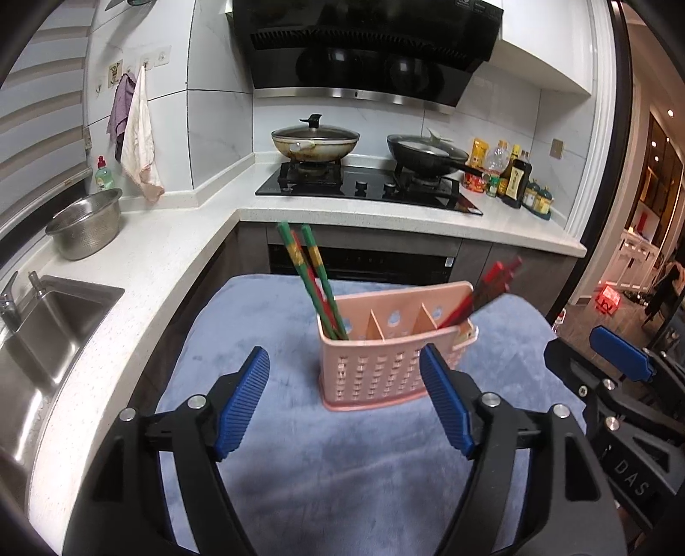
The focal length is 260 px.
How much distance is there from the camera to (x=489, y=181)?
1034 mm

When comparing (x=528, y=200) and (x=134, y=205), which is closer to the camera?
(x=134, y=205)

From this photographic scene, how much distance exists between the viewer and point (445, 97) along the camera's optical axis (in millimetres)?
876

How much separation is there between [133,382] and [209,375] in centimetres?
12.6

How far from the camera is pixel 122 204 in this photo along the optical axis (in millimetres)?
645

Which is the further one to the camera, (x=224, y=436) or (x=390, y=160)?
(x=390, y=160)

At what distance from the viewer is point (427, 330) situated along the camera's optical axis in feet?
0.994

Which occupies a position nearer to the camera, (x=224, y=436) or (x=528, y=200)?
(x=224, y=436)

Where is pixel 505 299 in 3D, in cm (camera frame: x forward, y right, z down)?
(52.0, 37.3, 5.0)

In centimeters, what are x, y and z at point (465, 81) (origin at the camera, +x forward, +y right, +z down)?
(77.0, 50.7, -80.9)

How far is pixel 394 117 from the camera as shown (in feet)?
3.392

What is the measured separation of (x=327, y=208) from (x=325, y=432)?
57.7 centimetres

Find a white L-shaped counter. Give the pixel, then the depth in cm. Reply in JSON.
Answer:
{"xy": [179, 240], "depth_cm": 53.1}

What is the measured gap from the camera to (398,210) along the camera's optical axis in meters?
0.746

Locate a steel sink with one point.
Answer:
(55, 329)

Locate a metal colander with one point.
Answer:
(85, 225)

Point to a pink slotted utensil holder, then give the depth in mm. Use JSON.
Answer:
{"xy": [387, 364], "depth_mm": 254}

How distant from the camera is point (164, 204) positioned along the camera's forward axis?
66.0 centimetres

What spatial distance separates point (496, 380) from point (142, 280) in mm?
651

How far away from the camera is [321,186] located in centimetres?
85.7

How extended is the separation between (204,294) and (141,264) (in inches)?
6.43

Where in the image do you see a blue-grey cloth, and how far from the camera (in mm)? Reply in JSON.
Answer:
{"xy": [342, 466], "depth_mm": 245}

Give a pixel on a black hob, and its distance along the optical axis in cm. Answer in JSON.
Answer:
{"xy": [368, 188], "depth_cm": 86.9}
